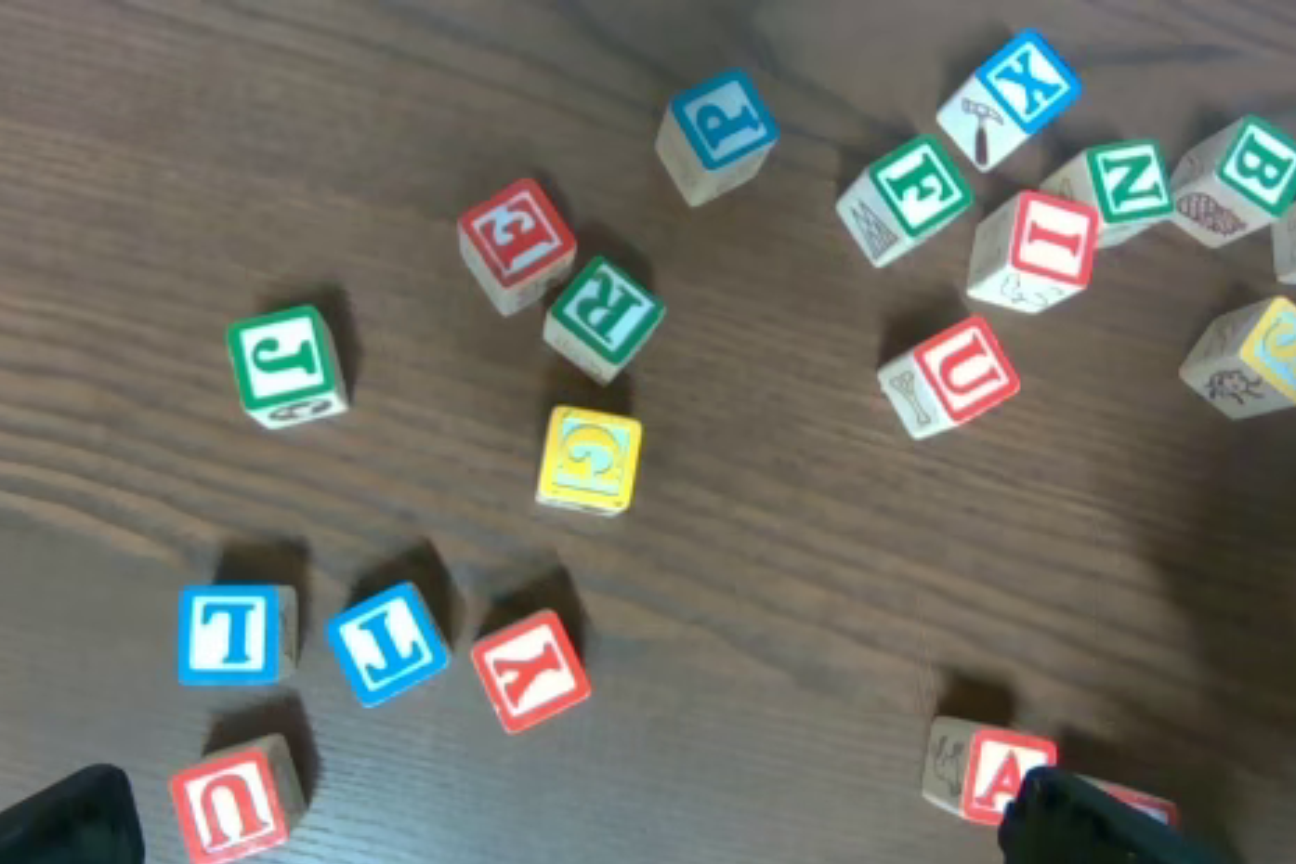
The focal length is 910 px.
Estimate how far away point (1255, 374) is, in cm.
31.8
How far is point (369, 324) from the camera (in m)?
0.323
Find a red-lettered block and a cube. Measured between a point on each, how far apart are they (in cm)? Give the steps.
Red-lettered block: pixel (530, 667), depth ≈ 28.6 cm
Cube: pixel (1261, 360), depth ≈ 31.5 cm
Difference in the image plane ≈ 27.5 cm
Depth difference = 31.5 - 28.6 = 2.9 cm
Total distance = √(difference in the image plane² + depth difference²) = √(27.5² + 2.9²) = 27.7 cm
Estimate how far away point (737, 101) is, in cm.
30.8
